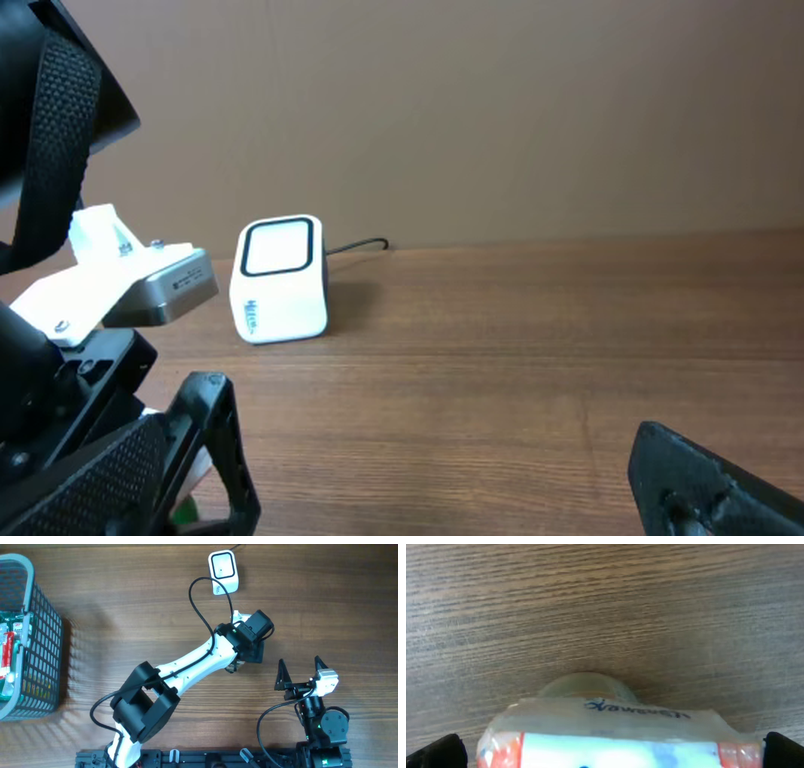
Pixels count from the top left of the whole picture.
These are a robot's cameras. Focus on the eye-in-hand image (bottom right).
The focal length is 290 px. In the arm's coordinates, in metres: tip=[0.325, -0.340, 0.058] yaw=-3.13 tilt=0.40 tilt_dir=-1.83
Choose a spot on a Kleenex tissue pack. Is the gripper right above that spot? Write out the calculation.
Kleenex tissue pack: at (618, 767)
Going straight down, the gripper lands at: (600, 699)
Gap right in the image ≈ -0.003 m
Gap up in the image ≈ 0.013 m (measured in the arm's xy plane; from this camera angle, the point appears below the landing spot)
Image right, in the arm's axes = (cos(yaw), sin(yaw)) = (cos(-3.13), sin(-3.13)) = (-1.000, -0.012)
Image up, in the arm's axes = (-sin(yaw), cos(yaw)) = (0.012, -1.000)
Move = gap right * image right + gap up * image up = -0.003 * (-1.000, -0.012) + 0.013 * (0.012, -1.000) = (0.003, -0.013) m
Target = tip + move = (0.325, -0.340) + (0.003, -0.013) = (0.328, -0.353) m
Length of the move = sqrt(0.003^2 + (-0.013)^2) = 0.013 m
Lined up (within 0.02 m)? 0.013 < 0.02, so yes
